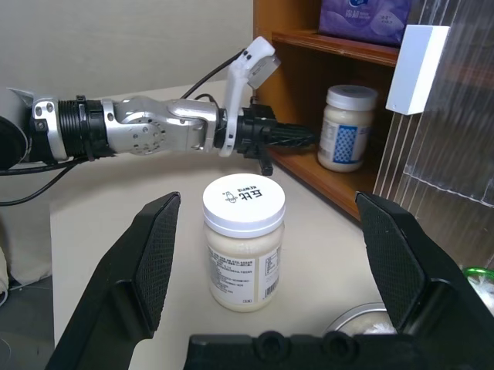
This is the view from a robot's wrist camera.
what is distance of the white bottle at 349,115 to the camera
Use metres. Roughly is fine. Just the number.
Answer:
0.30
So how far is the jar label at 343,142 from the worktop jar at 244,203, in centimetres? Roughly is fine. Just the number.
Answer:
17
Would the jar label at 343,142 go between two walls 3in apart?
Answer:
yes
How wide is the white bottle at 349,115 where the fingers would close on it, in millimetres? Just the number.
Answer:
48
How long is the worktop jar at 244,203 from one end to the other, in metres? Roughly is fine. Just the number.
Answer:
0.10
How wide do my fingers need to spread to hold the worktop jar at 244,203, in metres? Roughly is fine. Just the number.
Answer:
0.05
